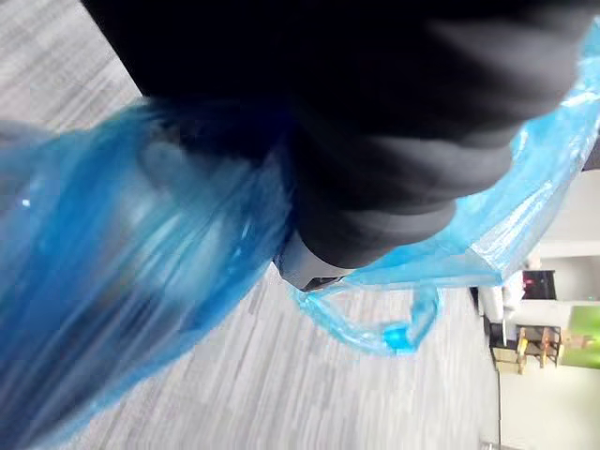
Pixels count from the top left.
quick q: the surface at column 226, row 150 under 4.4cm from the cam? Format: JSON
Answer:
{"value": false}
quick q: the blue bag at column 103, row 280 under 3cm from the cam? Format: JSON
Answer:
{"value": false}
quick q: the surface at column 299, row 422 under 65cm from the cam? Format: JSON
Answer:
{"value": false}
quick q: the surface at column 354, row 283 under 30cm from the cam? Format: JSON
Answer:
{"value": true}
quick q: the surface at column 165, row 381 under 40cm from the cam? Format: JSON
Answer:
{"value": false}
